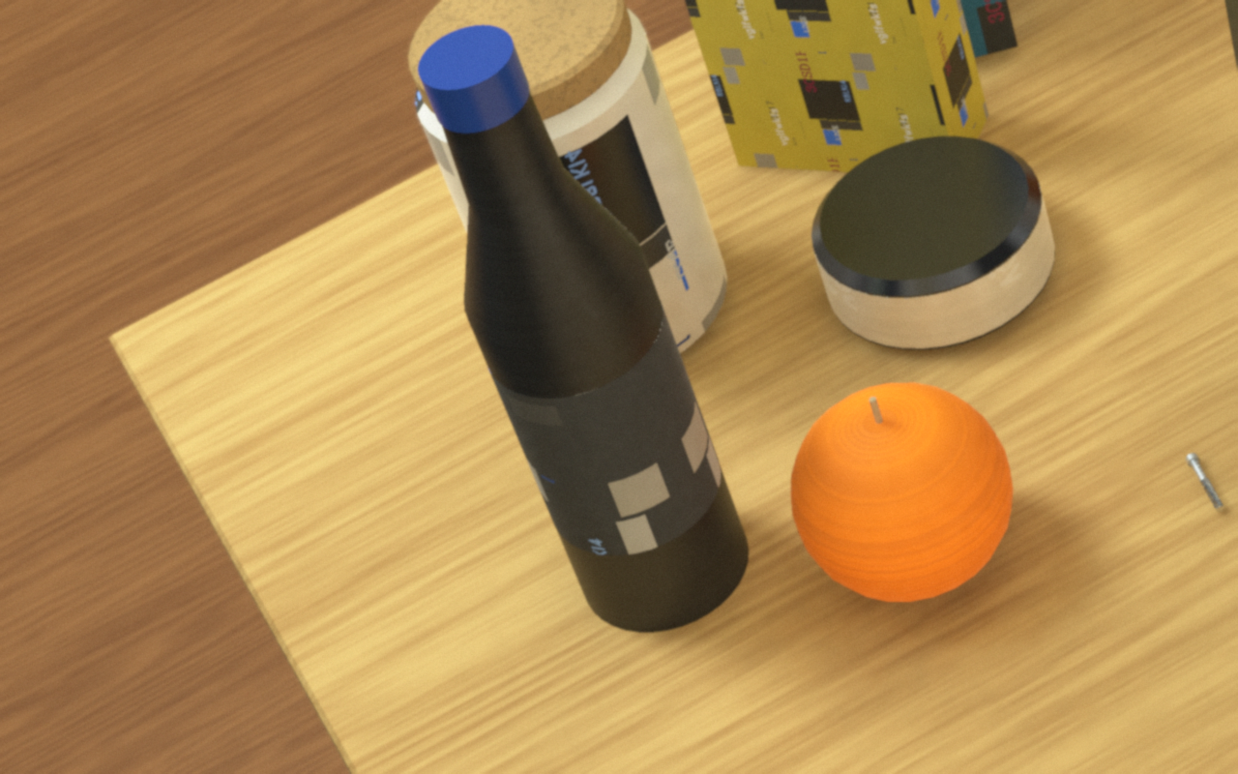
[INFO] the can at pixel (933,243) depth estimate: 112cm
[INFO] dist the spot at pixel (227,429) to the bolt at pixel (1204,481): 38cm
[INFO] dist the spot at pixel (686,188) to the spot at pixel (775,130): 9cm
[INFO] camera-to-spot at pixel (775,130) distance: 122cm
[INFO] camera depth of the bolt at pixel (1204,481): 105cm
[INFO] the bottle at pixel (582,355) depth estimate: 99cm
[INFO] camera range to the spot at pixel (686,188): 114cm
